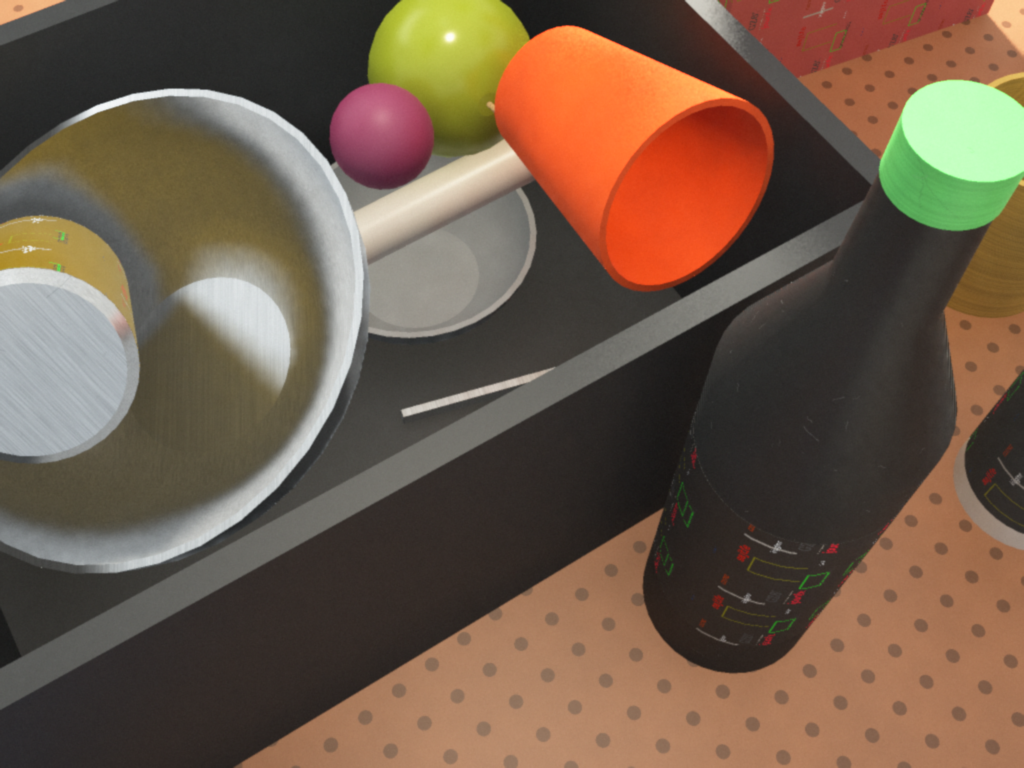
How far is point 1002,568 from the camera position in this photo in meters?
0.52

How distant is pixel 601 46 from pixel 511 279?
0.497 feet

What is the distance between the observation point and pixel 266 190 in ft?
1.53

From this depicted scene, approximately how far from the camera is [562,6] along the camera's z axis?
1.805 feet

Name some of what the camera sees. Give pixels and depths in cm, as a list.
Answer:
- bottle [831,396]: 31.0 cm
- cup [598,131]: 40.3 cm

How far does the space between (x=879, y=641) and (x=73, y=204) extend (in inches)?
15.74

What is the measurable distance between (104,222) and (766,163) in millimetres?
279

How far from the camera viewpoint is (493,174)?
50.9 cm

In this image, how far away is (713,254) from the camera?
1.471 feet

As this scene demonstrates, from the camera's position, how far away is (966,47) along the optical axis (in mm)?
686

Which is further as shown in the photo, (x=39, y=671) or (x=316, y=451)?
(x=316, y=451)

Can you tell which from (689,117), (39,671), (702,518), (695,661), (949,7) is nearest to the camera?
(39,671)

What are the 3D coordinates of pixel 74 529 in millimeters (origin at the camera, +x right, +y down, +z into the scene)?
(-170, 56, 434)

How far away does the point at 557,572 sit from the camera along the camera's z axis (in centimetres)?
51.3

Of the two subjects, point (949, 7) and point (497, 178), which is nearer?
point (497, 178)

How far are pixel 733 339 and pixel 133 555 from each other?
23.2cm

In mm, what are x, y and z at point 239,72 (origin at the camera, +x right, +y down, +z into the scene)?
(-126, -144, 516)

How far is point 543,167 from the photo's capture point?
0.43 metres
